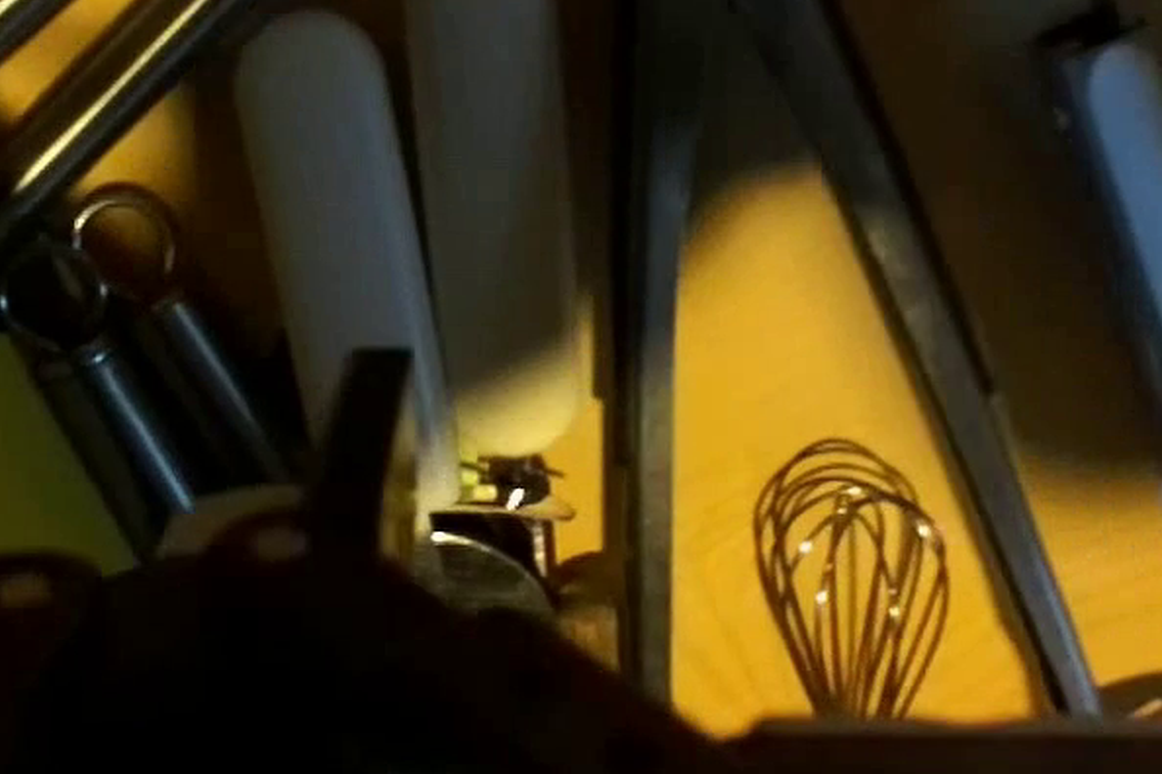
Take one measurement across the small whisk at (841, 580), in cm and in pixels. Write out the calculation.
Actual size ≈ 4.2 cm
Edges: (761, 590), (947, 568)
Size in the image = √((947 − 761)² + (590 − 568)²) = 187 px
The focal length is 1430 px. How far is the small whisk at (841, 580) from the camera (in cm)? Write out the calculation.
Distance = focal length × actual size / size in the image = 1430 × 4.2 / 187 = 32.1 cm
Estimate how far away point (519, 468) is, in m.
0.304
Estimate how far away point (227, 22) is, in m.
0.267
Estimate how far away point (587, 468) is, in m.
0.312
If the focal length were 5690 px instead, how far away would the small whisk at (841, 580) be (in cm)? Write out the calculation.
Distance = focal length × actual size / size in the image = 5690 × 4.2 / 187 = 127.8 cm
